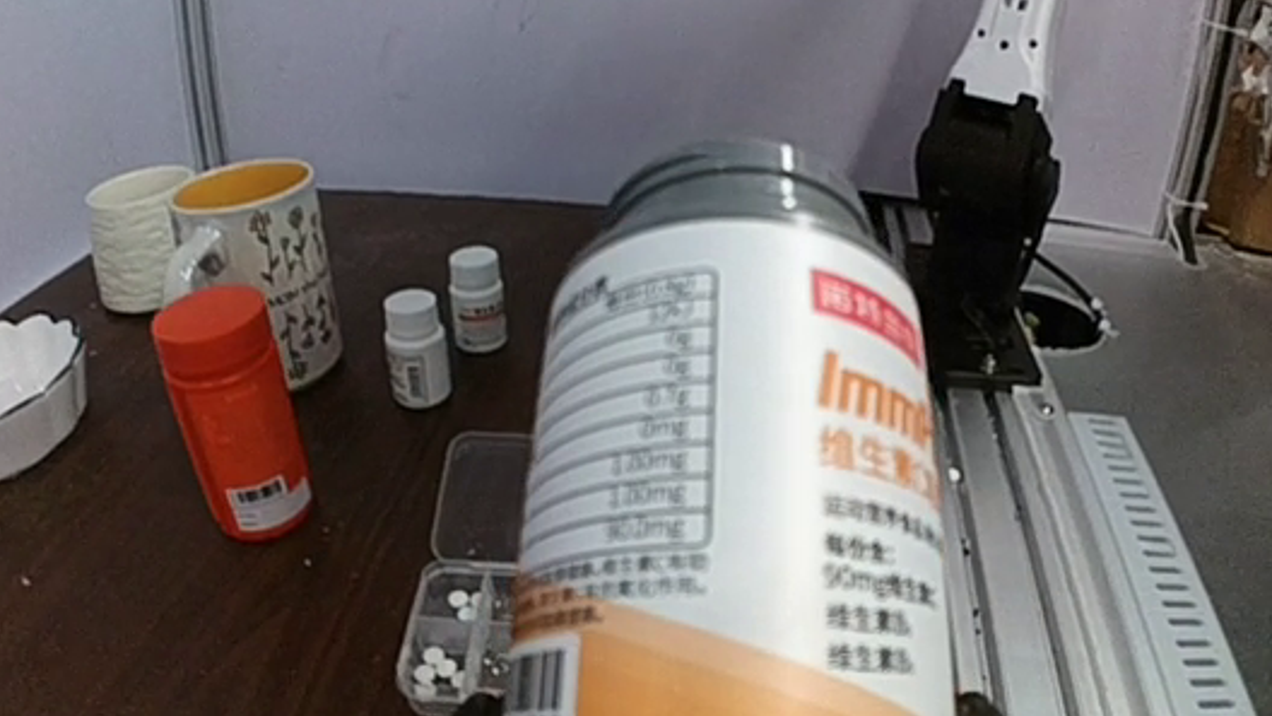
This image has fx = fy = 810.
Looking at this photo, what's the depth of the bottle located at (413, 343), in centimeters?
Approximately 40.6 centimeters.

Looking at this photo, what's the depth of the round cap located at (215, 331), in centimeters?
Approximately 27.9 centimeters.

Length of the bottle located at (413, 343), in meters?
Somewhere around 0.065 meters.

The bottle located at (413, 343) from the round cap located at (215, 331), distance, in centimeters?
Around 13.3 centimeters, point to point.

